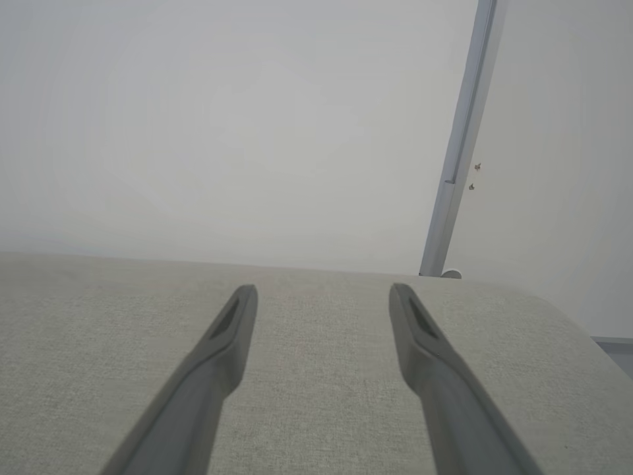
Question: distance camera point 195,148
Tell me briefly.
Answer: Looks like 0.541 m.

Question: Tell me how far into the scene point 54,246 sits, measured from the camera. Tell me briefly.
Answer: Close to 0.603 m.

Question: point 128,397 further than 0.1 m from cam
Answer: yes

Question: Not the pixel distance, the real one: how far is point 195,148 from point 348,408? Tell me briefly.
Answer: Approximately 0.466 m.

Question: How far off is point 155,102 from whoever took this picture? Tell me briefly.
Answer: Around 0.507 m.

